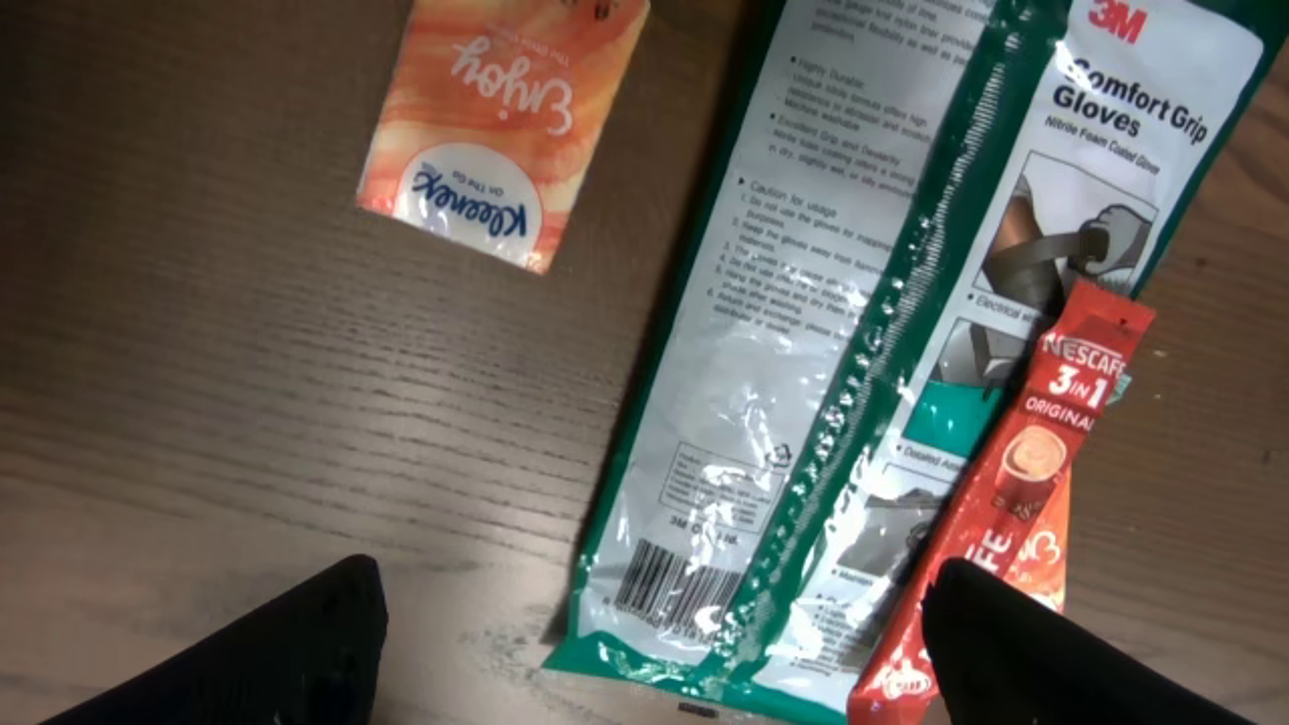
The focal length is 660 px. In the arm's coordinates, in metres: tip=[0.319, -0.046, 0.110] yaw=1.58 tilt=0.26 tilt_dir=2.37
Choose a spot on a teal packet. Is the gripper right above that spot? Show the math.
Teal packet: at (786, 464)
Spot straight below the gripper: (576, 366)
Offset right in the image ≈ 0.062 m
Offset up in the image ≈ -0.026 m
Image right, in the arm's axes = (cos(yaw), sin(yaw)) = (cos(1.58), sin(1.58)) = (-0.009, 1.000)
Image up, in the arm's axes = (-sin(yaw), cos(yaw)) = (-1.000, -0.009)
Move = offset right × image right + offset up × image up = 0.062 × (-0.009, 1.000) + (-0.026) × (-1.000, -0.009) = (0.025, 0.062) m
Goal = tip + move = (0.319, -0.046) + (0.025, 0.062) = (0.344, 0.016) m
Distance to move = √(0.025² + 0.062²) = 0.067 m
Lined up (within 0.02 m)? 0.067 ≥ 0.02, so no
